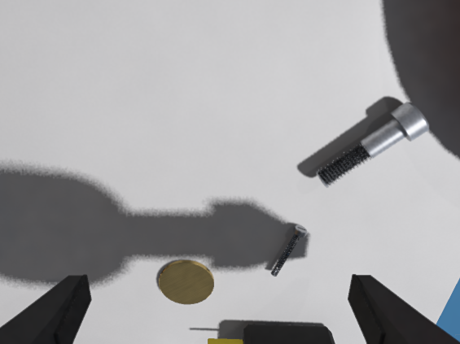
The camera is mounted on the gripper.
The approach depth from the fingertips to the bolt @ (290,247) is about 0.019m.
